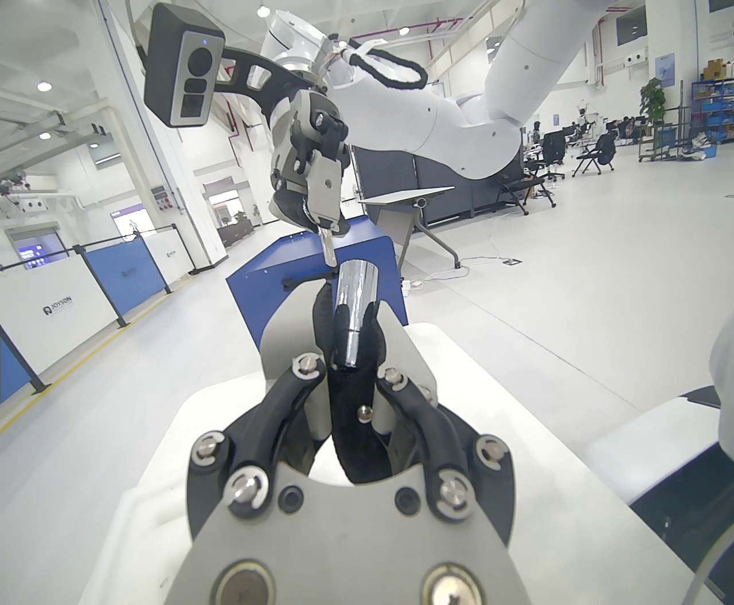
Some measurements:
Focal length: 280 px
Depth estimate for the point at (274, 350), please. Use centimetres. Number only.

10.1

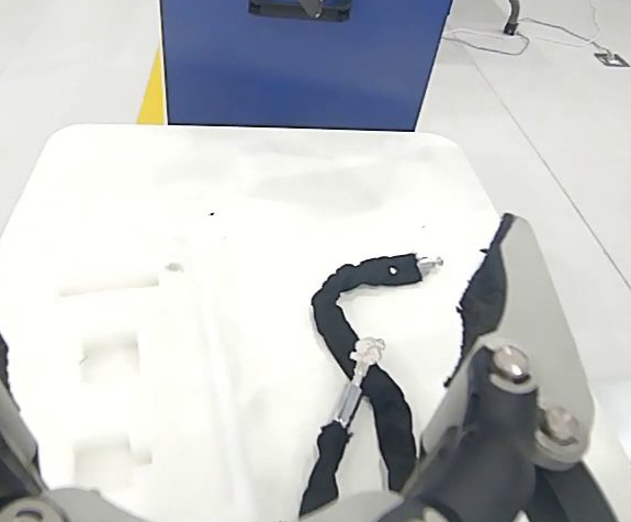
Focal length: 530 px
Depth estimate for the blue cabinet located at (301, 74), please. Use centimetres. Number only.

77.4

